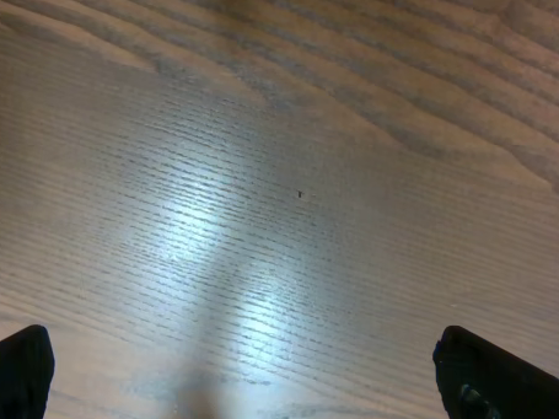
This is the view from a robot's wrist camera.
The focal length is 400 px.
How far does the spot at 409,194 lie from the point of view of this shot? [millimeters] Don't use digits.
Two hundred twenty-eight millimetres.

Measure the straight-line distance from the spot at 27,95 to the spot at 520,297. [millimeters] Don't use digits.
Three hundred eight millimetres.

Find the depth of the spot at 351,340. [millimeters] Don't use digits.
Two hundred sixty-seven millimetres.

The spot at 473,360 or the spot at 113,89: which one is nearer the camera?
The spot at 473,360.

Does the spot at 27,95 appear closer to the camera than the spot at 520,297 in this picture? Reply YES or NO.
YES.

